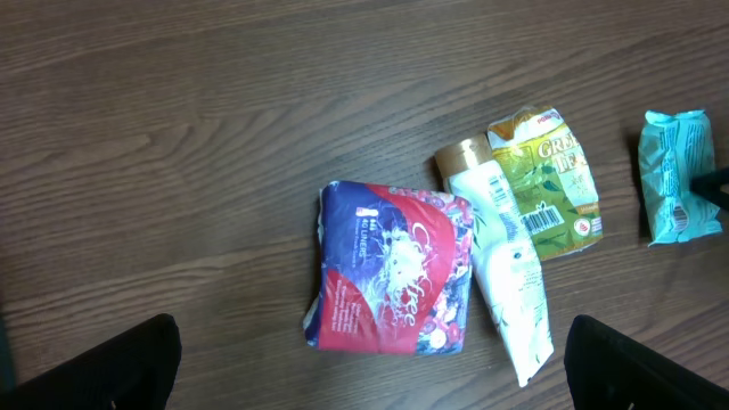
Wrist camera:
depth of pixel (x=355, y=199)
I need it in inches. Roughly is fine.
Approximately 12 inches.
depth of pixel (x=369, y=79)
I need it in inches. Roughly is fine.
Approximately 14 inches.
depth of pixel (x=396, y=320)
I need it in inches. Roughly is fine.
Approximately 11 inches.
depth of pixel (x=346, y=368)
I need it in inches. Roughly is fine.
Approximately 13 inches.
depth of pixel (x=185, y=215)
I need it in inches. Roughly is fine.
Approximately 13 inches.
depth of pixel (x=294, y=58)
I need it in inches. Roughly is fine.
Approximately 14 inches.
